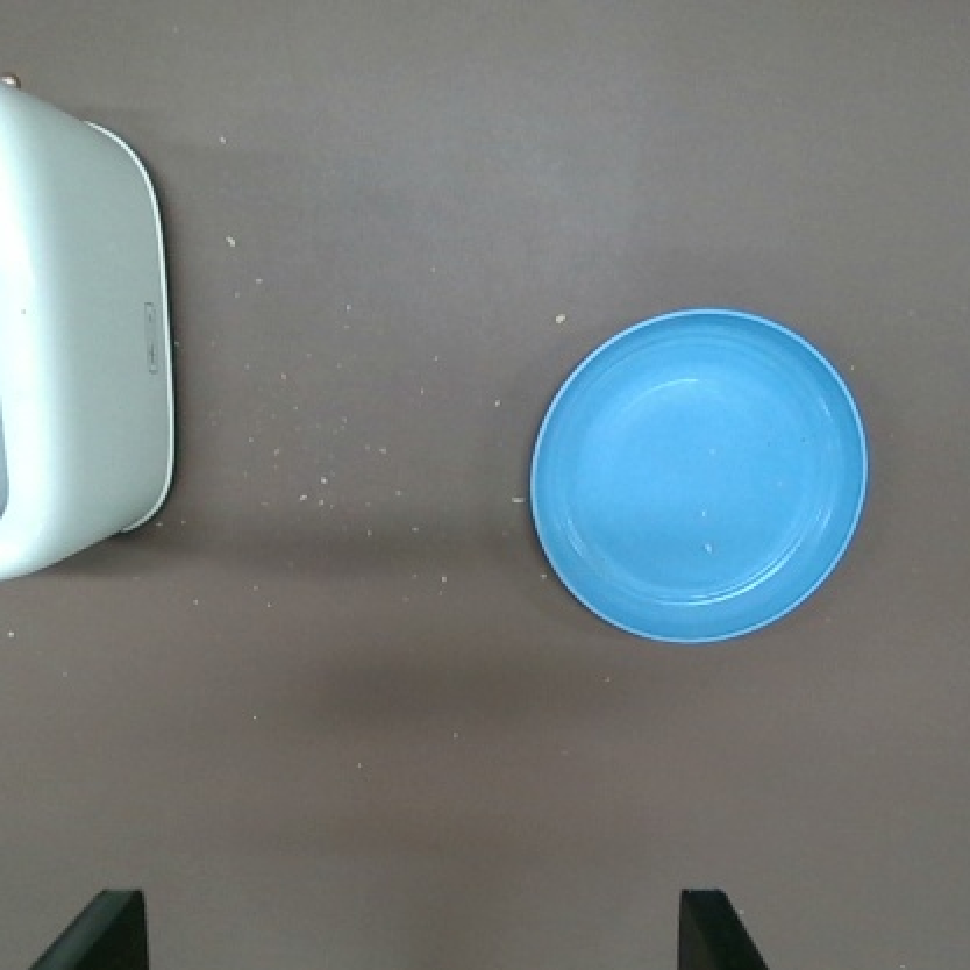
**Dragging the blue plate at (x=701, y=464) to the right in the image: toward the centre or away from the centre?
[1] toward the centre
[2] away from the centre**
[2] away from the centre

**To tow the blue plate at (x=701, y=464) further from the centre of the photo, which side of it should the rope be tied to, left or right?
[1] right
[2] left**
[1] right

